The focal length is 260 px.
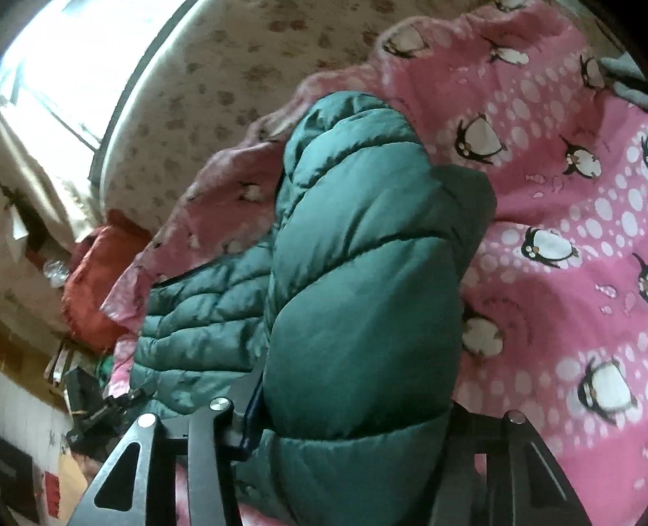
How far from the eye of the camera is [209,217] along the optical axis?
0.385 m

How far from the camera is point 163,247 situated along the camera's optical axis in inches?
18.48

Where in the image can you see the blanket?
(572, 203)

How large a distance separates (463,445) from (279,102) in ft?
1.199

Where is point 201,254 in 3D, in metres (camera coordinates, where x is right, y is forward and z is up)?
(-0.224, 0.435, 0.020)

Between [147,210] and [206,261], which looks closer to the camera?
[206,261]

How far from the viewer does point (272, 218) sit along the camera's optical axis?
0.343 m

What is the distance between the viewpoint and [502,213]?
204 mm

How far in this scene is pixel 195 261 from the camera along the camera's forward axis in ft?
1.479

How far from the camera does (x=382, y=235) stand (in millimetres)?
75

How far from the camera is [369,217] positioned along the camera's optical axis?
0.261 feet

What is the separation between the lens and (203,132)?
34.6 centimetres

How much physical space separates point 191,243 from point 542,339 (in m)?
0.525

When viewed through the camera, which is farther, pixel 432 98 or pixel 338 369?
pixel 432 98

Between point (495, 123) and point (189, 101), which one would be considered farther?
point (189, 101)

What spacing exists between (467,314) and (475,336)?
0.021m

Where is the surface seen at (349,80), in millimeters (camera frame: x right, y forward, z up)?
(26, 227, 201)

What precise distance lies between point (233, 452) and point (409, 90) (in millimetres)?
304
